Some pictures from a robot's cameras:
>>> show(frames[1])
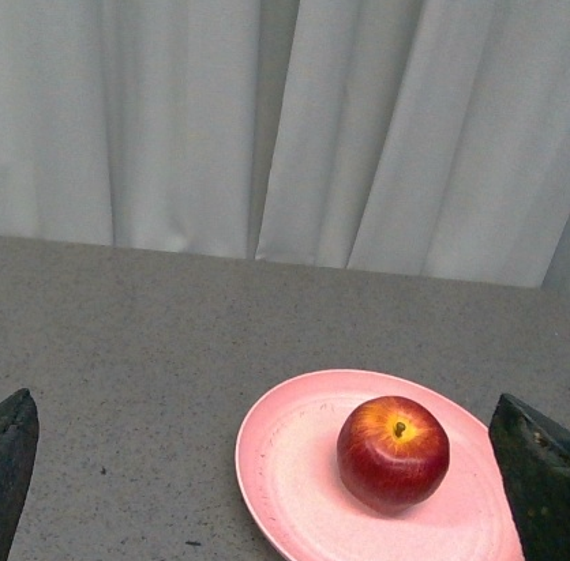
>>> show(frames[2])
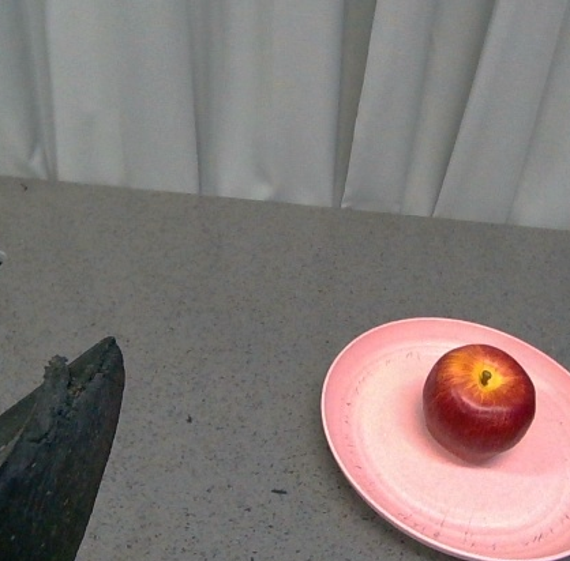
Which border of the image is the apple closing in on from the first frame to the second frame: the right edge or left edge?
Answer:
right edge
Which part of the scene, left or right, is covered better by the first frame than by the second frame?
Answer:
right
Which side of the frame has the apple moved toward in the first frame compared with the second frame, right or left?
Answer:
left
